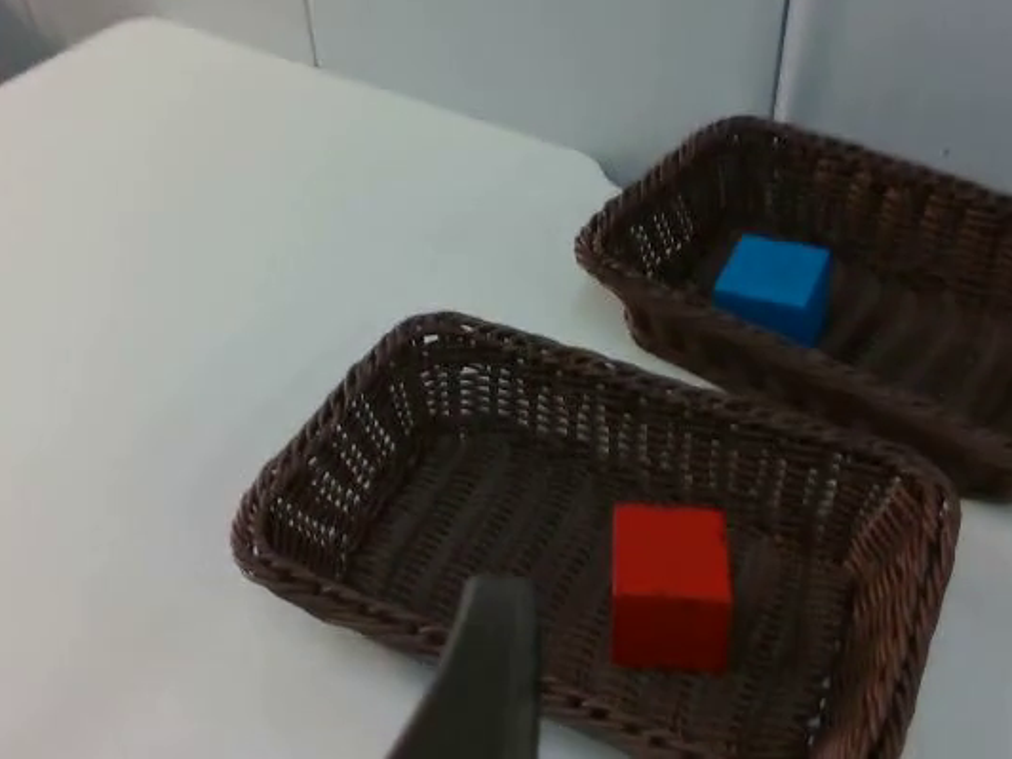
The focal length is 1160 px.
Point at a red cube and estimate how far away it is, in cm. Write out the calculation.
Pixel: (672, 583)
Edge pixels: (672, 506), (672, 670)
Span in pixels = 670 - 506 = 164 px
Physical span ≈ 7.0 cm
Distance = focal length · physical span / span in pixels = 1160 · 7.0 / 164 = 49.5 cm
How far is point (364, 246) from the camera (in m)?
0.780
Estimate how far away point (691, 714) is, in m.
0.491
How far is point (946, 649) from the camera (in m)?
0.523
